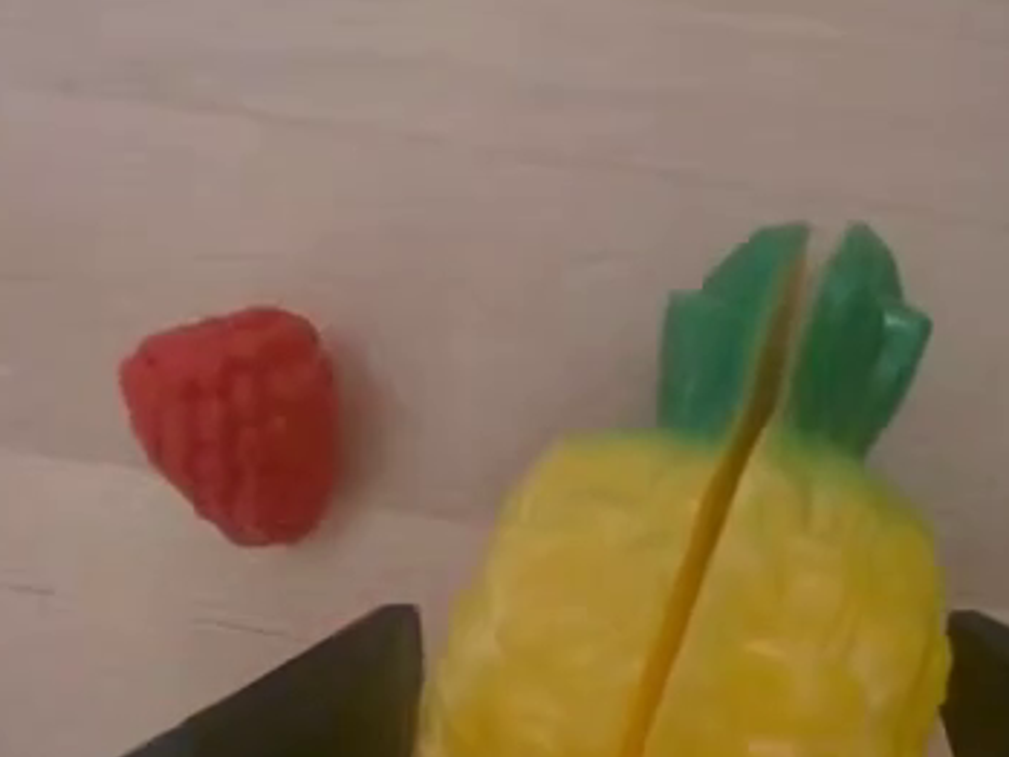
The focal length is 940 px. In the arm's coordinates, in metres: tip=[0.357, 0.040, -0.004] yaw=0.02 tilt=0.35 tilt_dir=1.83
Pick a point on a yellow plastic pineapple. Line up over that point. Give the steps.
Yellow plastic pineapple: pixel (683, 703)
Spot straight below the gripper: (697, 640)
Offset right in the picture: about -0.001 m
Offset up in the picture: about 0.000 m
Picture right, in the arm's axes = (cos(yaw), sin(yaw)) = (cos(0.02), sin(0.02)) = (1.000, 0.020)
Picture up, in the arm's axes = (-sin(yaw), cos(yaw)) = (-0.020, 1.000)
Move = offset right * picture right + offset up * picture up = -0.001 * (1.000, 0.020) + 0.000 * (-0.020, 1.000) = (-0.001, 0.000) m
Target = tip + move = (0.357, 0.040) + (-0.001, 0.000) = (0.356, 0.040) m
Distance to move = sqrt((-0.001)^2 + 0.000^2) = 0.001 m
Lined up to begin with (within 0.02 m)? 0.001 < 0.02, so yes
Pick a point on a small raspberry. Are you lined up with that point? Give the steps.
Small raspberry: pixel (235, 420)
Spot straight below the gripper: (697, 640)
Offset right in the picture: about -0.052 m
Offset up in the picture: about 0.025 m
Picture right, in the arm's axes = (cos(yaw), sin(yaw)) = (cos(0.02), sin(0.02)) = (1.000, 0.020)
Picture up, in the arm's axes = (-sin(yaw), cos(yaw)) = (-0.020, 1.000)
Move = offset right * picture right + offset up * picture up = -0.052 * (1.000, 0.020) + 0.025 * (-0.020, 1.000) = (-0.052, 0.024) m
Target = tip + move = (0.357, 0.040) + (-0.052, 0.024) = (0.305, 0.064) m
Distance to move = sqrt((-0.052)^2 + 0.024^2) = 0.057 m
Lined up (within 0.02 m)? 0.057 >= 0.02, so no
